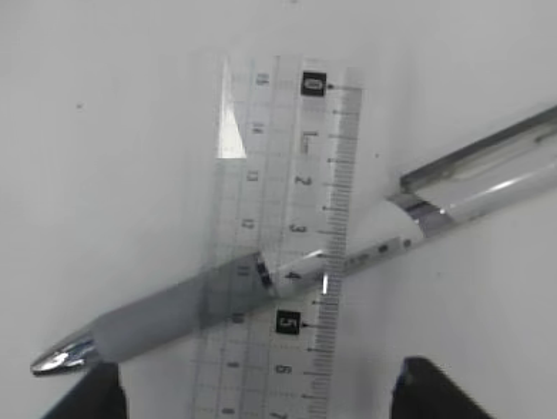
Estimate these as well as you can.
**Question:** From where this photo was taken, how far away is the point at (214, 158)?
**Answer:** Maybe 157 millimeters.

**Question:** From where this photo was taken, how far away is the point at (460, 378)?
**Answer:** Maybe 157 millimeters.

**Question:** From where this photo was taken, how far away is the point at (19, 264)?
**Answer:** Maybe 157 millimeters.

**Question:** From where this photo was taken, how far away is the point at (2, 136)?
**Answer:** Maybe 157 millimeters.

